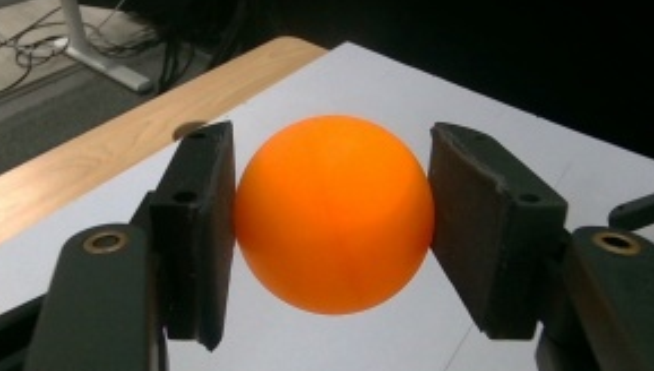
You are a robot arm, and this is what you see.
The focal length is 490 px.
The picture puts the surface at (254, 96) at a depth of 0.532 m.
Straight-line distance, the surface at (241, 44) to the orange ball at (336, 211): 1.659 m.
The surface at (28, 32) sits 2.050 m from the camera.
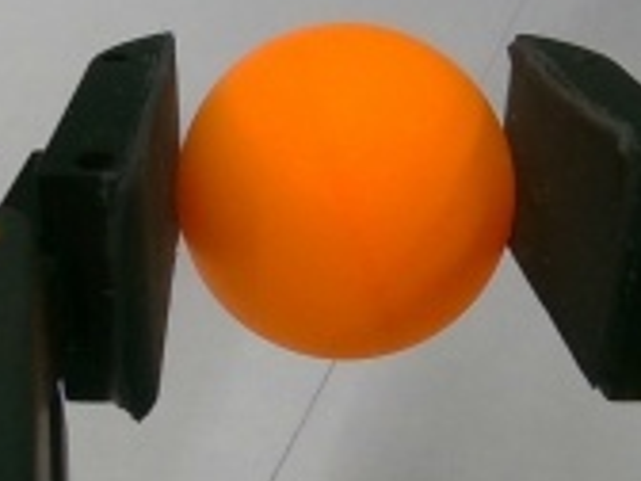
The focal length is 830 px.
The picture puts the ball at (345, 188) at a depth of 0.091 m.
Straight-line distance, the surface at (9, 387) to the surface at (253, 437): 0.152 m.
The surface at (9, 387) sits 0.060 m from the camera.
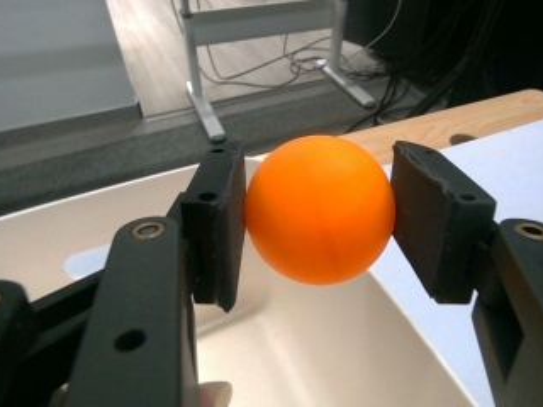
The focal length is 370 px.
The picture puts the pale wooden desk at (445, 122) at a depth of 0.557 m.
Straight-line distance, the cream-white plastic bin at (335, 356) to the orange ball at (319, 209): 0.161 m.
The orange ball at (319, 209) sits 0.096 m from the camera.
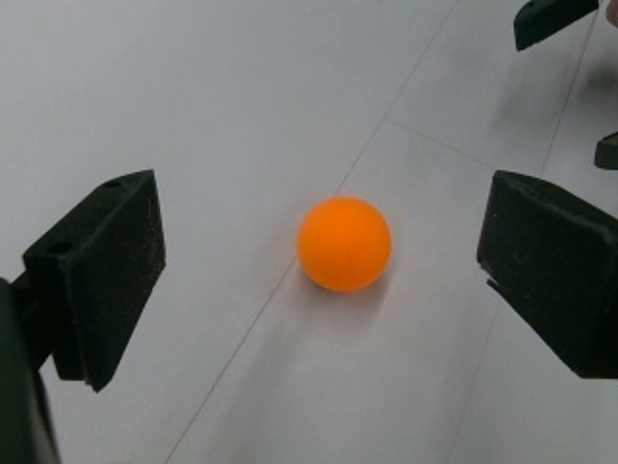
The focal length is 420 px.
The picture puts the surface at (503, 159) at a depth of 0.239 m.
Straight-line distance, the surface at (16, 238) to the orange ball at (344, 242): 0.153 m.
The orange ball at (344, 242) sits 0.162 m from the camera.
